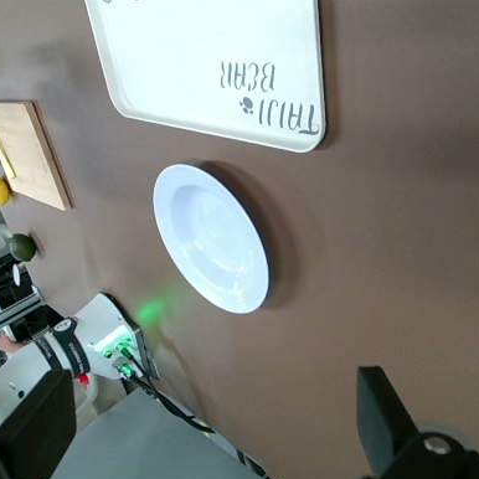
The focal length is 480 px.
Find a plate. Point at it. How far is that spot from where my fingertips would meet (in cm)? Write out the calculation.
Where the fingertips would meet: at (217, 374), depth ≈ 16.4 cm
Plate: at (209, 233), depth ≈ 67.9 cm
Forward = object depth - fingertip depth = 67.9 - 16.4 = 51.5 cm
Right of the fingertips ≈ -4.5 cm
Down from the fingertips ≈ -1.1 cm
Total distance = √(forward² + right² + down²) = √(51.5² + (-4.5)² + (-1.1)²) = 51.7 cm
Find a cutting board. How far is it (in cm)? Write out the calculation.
Position in the image: (15, 119)
Edge pixels: (4, 102), (45, 203)
Span in the image = √((45 - 4)² + (203 - 102)²) = 109 px
Real span ≈ 24.0 cm
Distance from the camera = focal length · real span / span in the image = 480 · 24.0 / 109 = 105.7 cm
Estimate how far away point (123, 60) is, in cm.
65.4
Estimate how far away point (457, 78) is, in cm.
35.5
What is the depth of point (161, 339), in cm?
99.5
